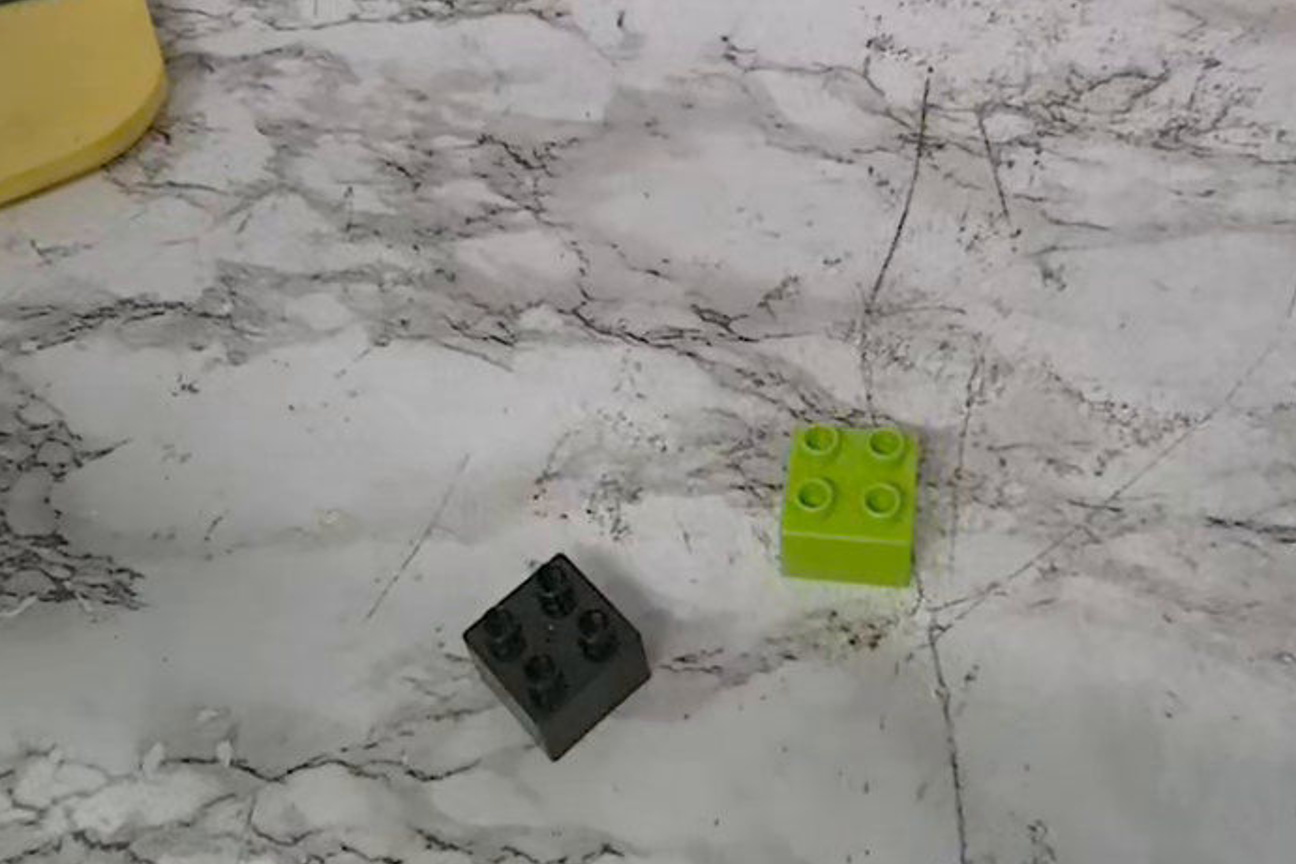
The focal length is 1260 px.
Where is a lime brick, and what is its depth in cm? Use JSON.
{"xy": [850, 475], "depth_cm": 31.4}
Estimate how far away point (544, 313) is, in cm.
39.0
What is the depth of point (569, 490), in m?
0.35
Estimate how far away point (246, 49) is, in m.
0.49
